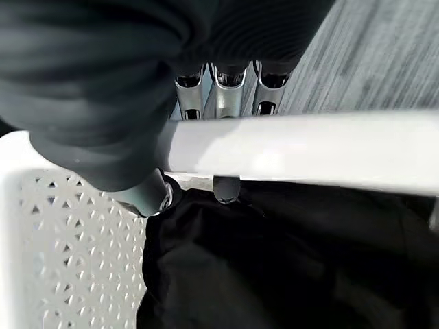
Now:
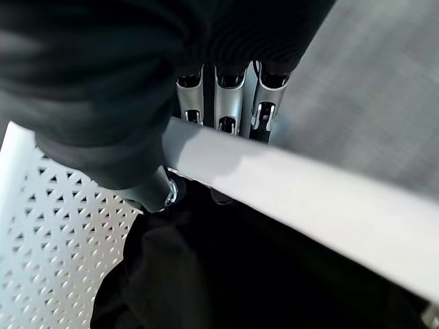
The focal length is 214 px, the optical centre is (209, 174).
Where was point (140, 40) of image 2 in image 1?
on the gripper
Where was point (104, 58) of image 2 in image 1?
on the gripper
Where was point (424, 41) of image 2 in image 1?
out of view
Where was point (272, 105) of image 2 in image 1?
on the gripper
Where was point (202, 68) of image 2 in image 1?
on the gripper
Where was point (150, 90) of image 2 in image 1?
on the gripper
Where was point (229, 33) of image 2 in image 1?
on the gripper
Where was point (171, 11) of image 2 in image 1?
on the gripper
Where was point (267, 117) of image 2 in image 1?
moved
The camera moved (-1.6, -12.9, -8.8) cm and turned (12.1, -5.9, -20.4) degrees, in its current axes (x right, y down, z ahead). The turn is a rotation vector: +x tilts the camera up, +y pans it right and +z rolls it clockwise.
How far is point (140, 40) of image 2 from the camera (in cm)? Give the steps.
In image 1: it moves with the camera, so can't triangulate
Depth ≈ 6.5 cm
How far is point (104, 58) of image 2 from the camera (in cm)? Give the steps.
In image 1: it moves with the camera, so can't triangulate
Depth ≈ 6.0 cm
